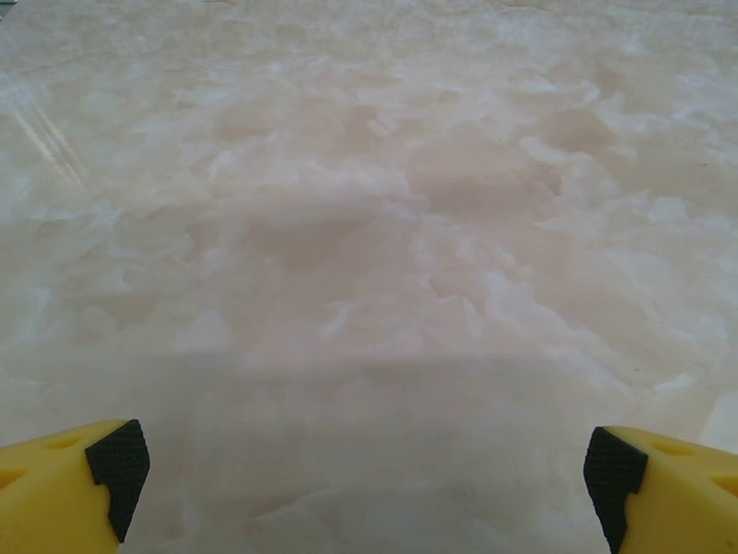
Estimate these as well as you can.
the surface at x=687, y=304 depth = 17.1 centimetres
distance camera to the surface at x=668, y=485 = 7.0 centimetres
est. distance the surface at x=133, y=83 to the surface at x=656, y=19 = 33.3 centimetres
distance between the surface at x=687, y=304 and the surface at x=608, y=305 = 3.1 centimetres
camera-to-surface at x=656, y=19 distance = 29.4 centimetres
